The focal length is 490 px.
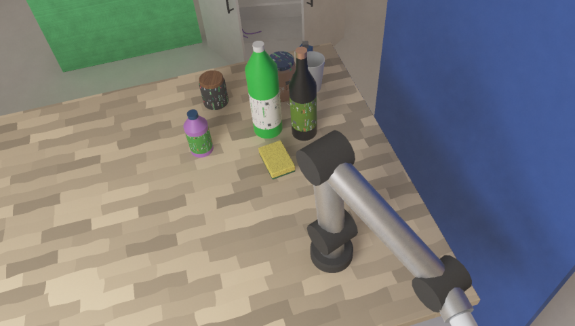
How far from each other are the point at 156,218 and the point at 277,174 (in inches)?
13.60

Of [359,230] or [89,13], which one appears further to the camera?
[89,13]

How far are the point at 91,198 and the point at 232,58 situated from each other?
1.59 meters

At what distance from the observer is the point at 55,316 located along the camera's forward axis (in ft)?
3.77

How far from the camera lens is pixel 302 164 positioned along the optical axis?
970 mm

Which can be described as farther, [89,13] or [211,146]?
[89,13]

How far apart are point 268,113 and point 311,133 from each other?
0.15 m

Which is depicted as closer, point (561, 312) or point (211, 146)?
point (211, 146)

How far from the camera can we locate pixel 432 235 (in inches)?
48.61

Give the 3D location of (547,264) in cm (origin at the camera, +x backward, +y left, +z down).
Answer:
(-119.6, -63.3, 24.7)

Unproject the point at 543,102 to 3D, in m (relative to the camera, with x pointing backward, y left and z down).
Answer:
(-1.066, -0.555, -0.130)

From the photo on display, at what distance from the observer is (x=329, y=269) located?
1167mm

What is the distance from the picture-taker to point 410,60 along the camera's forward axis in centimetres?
165.6

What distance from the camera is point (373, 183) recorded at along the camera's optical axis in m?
1.35

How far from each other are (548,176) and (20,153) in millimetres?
1452

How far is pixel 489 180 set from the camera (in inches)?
53.42

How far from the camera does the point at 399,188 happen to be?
133.3 cm
